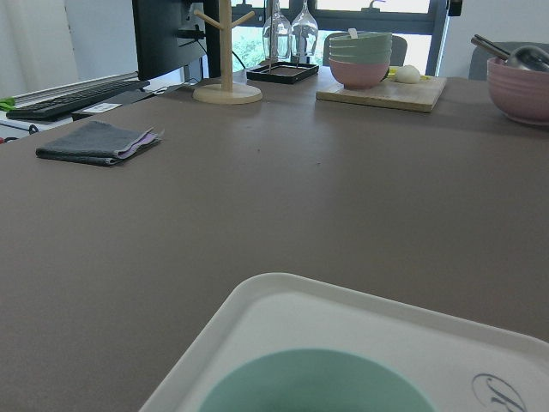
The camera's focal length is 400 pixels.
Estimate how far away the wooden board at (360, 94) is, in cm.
83.9
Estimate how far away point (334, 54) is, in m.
0.848
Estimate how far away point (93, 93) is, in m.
1.191
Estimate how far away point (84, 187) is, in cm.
45.3
